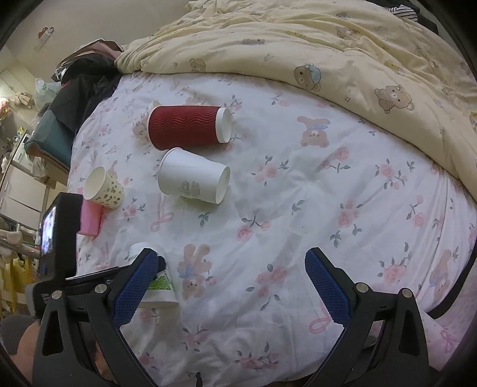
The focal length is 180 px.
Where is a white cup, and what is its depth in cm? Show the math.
Location: (186, 174)
Opposite edges: (189, 197), (197, 155)
Size in the image = √((197 - 189)² + (197 - 155)²) = 43 px
Real size ≈ 5.6 cm
Depth = focal length × real size / size in the image = 180 × 5.6 / 43 = 23.4 cm
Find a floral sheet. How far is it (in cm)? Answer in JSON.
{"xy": [318, 176], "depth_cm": 21.8}
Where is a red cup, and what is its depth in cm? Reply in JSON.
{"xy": [182, 126], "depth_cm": 26.4}
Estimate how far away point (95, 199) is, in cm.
26.4
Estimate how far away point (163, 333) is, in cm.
18.9
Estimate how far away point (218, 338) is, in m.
0.174
